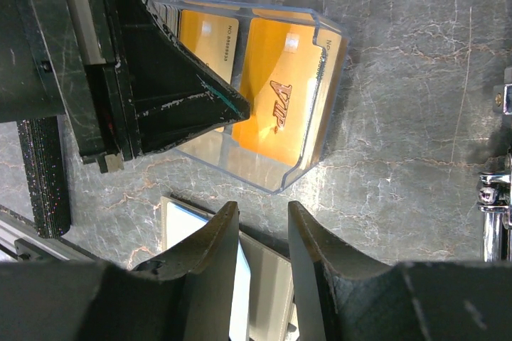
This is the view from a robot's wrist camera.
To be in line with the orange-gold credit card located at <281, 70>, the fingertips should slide 1.1 cm to the right.
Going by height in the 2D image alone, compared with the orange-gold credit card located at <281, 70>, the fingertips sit lower.
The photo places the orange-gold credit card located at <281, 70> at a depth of 19.3 cm.
